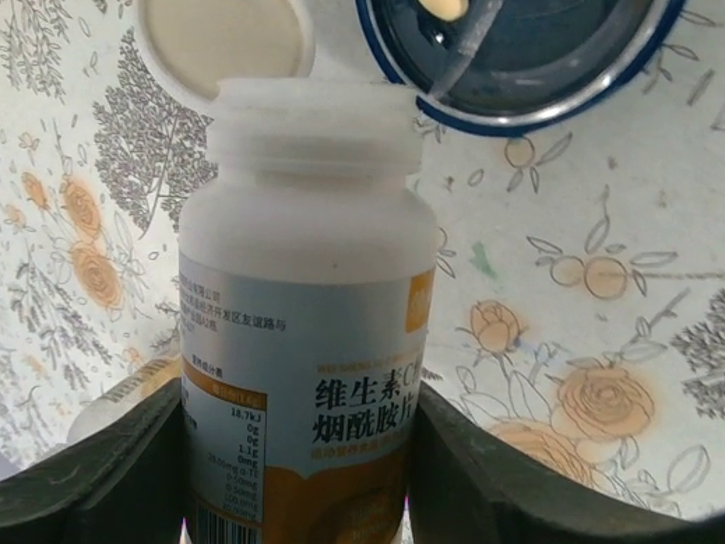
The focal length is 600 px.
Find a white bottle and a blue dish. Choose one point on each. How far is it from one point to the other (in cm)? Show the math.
White bottle: pixel (309, 231), depth ≈ 9.5 cm
Blue dish: pixel (584, 21), depth ≈ 12.9 cm
Gap in the image plane ≈ 7.8 cm
Depth gap = 12.9 - 9.5 = 3.4 cm
Total distance = sqrt(gap in the image plane^2 + depth gap^2) = sqrt(7.8^2 + 3.4^2) = 8.5 cm
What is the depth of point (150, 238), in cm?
28.0
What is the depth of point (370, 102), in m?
0.096
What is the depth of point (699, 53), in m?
0.129
